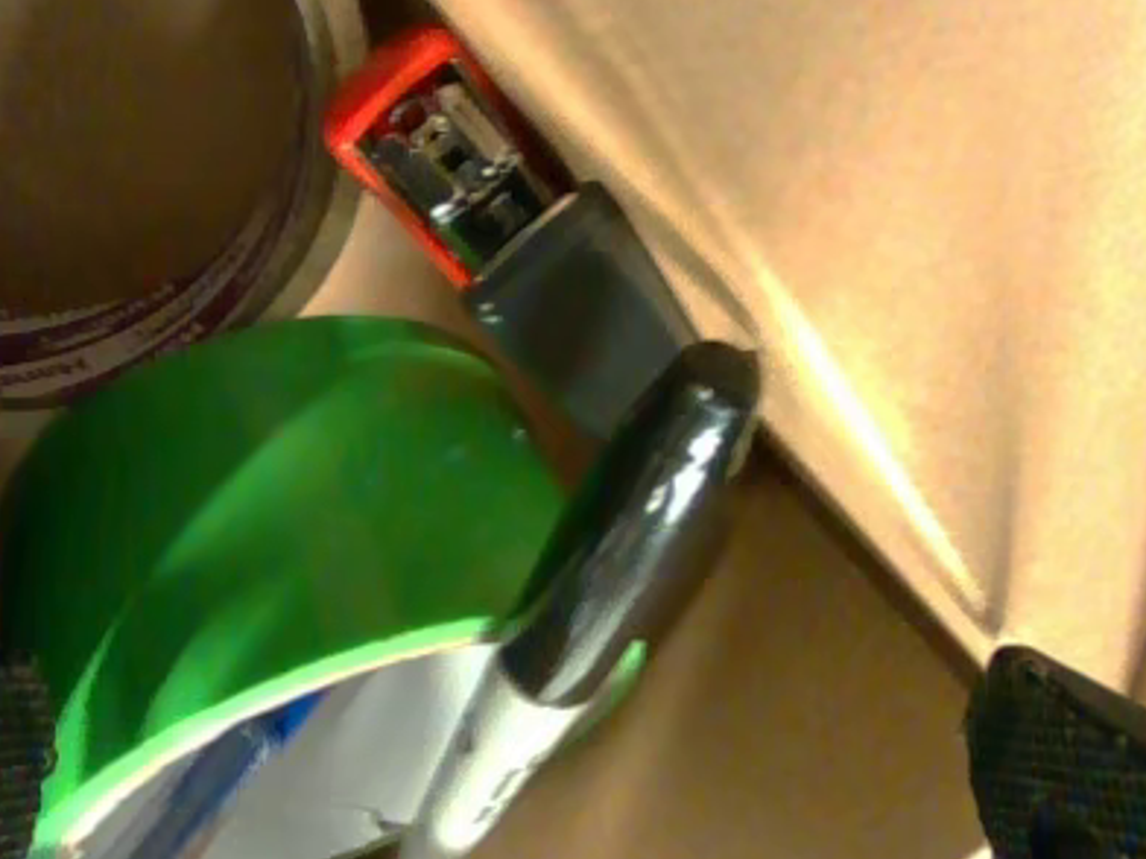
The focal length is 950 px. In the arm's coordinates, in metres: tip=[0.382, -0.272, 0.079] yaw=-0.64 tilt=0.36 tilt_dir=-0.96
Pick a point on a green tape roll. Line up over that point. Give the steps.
Green tape roll: pixel (279, 512)
Spot straight below the gripper: (458, 572)
Offset right in the picture ≈ -0.018 m
Offset up in the picture ≈ 0.004 m
Picture right, in the arm's axes = (cos(yaw), sin(yaw)) = (cos(-0.64), sin(-0.64)) = (0.802, -0.597)
Picture up, in the arm's axes = (-sin(yaw), cos(yaw)) = (0.597, 0.802)
Move = offset right · picture right + offset up · picture up = -0.018 · (0.802, -0.597) + 0.004 · (0.597, 0.802) = (-0.012, 0.014) m
Goal = tip + move = (0.382, -0.272) + (-0.012, 0.014) = (0.370, -0.258) m
Distance to move = √((-0.012)² + 0.014²) = 0.018 m
Lined up already (within 0.02 m)? 0.018 < 0.02, so yes
